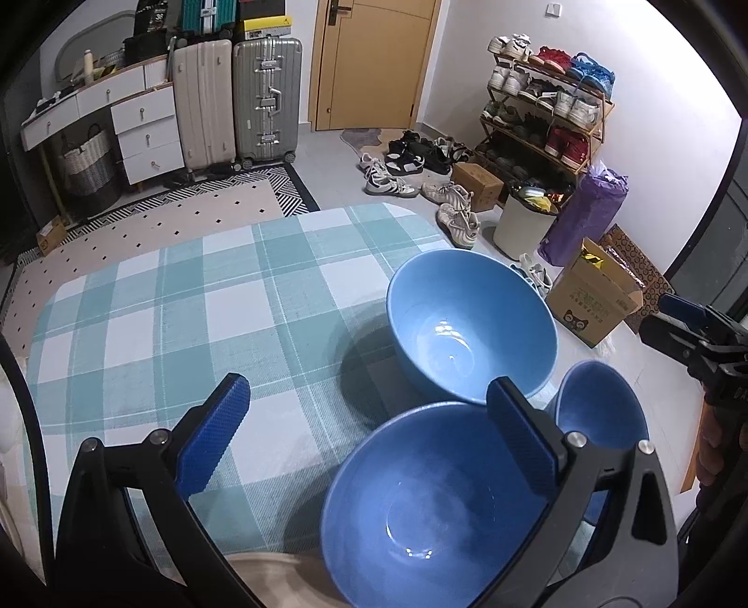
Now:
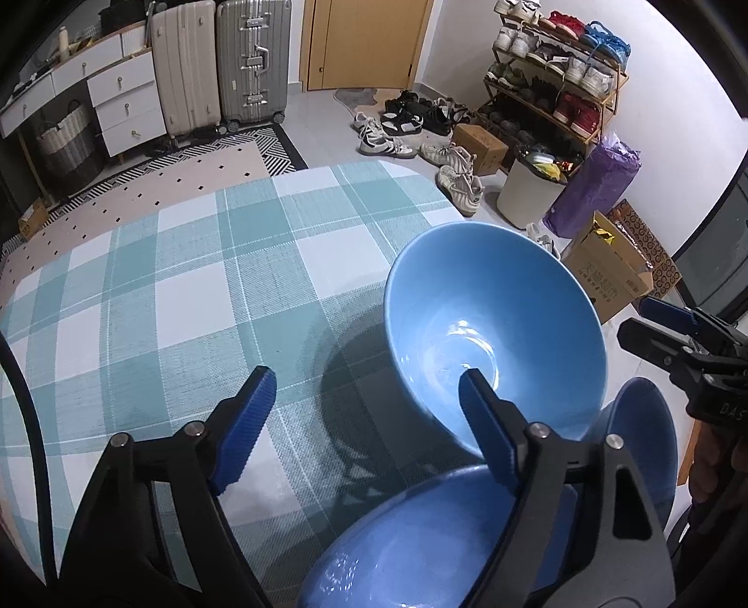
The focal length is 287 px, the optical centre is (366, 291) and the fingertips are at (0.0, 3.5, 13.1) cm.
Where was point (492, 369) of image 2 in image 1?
[467, 357]
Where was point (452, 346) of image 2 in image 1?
[440, 343]
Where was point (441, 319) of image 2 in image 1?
[431, 322]
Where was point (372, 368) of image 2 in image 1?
[380, 357]
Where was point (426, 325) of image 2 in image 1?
[420, 326]
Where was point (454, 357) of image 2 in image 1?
[442, 350]
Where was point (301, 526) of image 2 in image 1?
[322, 478]
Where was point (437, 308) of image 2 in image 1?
[428, 314]
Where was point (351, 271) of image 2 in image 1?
[363, 289]
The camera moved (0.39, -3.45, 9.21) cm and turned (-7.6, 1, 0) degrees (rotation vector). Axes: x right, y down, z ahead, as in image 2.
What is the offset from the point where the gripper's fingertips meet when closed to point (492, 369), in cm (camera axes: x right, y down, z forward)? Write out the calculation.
Same point in image 1: (467, 357)
Lens distortion: small
Corrected for the turn = (467, 357) rotated by (7.6, -1, 0) degrees = (459, 318)
Shift in y = 318 − 369 = -51 px
Pixels from centre = 318 − 291 = 27 px
Depth = (focal length × move down − pixels from centre × move ahead) ÷ shift = (287 × (-3.45) − 27 × 9.21) ÷ (-51) = (-990.15 − 248.67) ÷ (-51) = -1238.82 ÷ (-51) = 24.3 cm
Right of the camera ≈ 11.7 cm
Down from the camera ≈ 7.3 cm
Offset = (right, down, depth) − fingertips = (11.7, 7.3, 24.3) − (0.0, 3.5, 13.1) = (11.7, 3.8, 11.2) cm
If I closed now, would that point be between the fingertips? no
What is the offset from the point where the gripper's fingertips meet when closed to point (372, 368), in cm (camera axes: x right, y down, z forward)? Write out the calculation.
Same point in image 1: (380, 357)
Lens distortion: small
Corrected for the turn = (380, 357) rotated by (7.6, -1, 0) degrees = (375, 318)
Shift in y = 318 − 368 = -50 px
Pixels from centre = 318 − 291 = 27 px
Depth = (focal length × move down − pixels from centre × move ahead) ÷ shift = (287 × (-3.45) − 27 × 9.21) ÷ (-50) = (-990.15 − 248.67) ÷ (-50) = -1238.82 ÷ (-50) = 24.8 cm
Right of the camera ≈ 0.6 cm
Down from the camera ≈ 6.9 cm
Offset = (right, down, depth) − fingertips = (0.6, 6.9, 24.8) − (0.0, 3.5, 13.1) = (0.6, 3.4, 11.7) cm
If I closed now, would that point be between the fingertips? no
